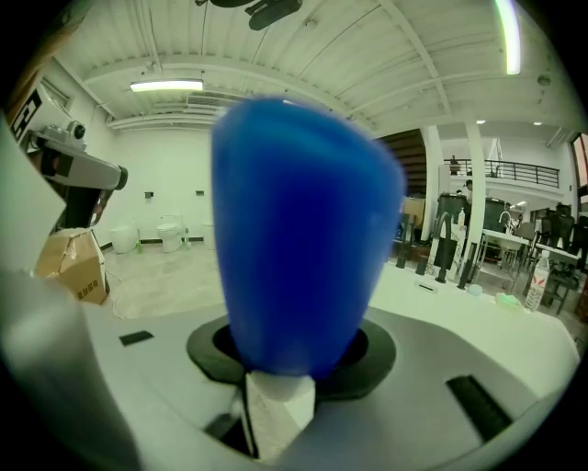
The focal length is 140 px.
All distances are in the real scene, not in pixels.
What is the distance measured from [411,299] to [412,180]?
4.12m

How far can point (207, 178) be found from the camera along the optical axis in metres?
2.62

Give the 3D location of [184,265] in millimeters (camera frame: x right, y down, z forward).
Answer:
(-1541, 484, 1620)

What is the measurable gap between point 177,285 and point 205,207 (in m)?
2.02

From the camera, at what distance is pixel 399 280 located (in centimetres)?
55.0

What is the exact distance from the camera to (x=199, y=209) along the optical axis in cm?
267.2

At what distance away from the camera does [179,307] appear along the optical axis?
89.6 cm

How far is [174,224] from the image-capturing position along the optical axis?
2.10 meters

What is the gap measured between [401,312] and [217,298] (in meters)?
1.39

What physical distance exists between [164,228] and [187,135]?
6.786 feet

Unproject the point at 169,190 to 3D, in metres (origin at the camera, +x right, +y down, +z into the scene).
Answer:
(-2.643, -0.851, 2.298)

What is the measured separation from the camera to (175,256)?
1865 millimetres

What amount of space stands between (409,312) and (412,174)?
13.284ft

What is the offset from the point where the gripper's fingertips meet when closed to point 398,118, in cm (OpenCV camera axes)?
(210.5, -232.2, 181.2)

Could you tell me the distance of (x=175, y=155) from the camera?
2.19 metres

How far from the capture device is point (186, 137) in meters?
2.21

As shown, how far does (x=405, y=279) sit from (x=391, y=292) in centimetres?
9.7

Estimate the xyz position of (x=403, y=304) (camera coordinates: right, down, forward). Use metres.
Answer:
(0.509, 0.339, 0.499)

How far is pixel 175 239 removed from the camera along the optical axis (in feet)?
7.06
